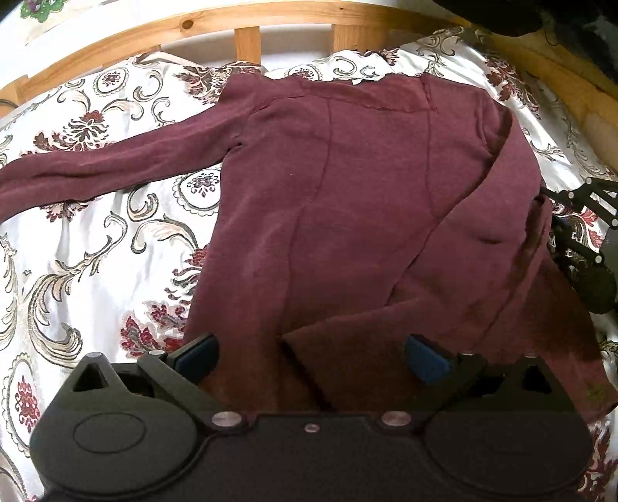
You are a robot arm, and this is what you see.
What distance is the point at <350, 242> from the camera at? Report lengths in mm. 223
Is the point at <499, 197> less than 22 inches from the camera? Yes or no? Yes
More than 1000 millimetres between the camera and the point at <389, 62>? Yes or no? No
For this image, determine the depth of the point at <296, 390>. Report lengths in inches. 6.4
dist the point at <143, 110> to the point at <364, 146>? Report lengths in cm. 33.4
